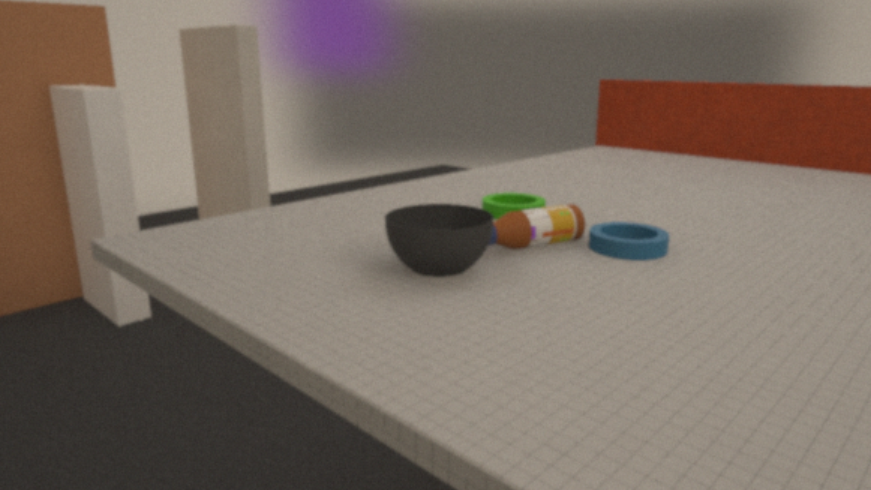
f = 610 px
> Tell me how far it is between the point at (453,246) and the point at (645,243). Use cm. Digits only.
26
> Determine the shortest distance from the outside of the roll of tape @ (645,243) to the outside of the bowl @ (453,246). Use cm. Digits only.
15
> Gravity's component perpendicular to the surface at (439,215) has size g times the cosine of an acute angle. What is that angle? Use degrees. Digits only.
83
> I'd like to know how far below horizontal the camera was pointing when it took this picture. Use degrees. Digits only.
17
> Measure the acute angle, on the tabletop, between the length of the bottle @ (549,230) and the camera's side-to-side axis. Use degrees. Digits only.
26
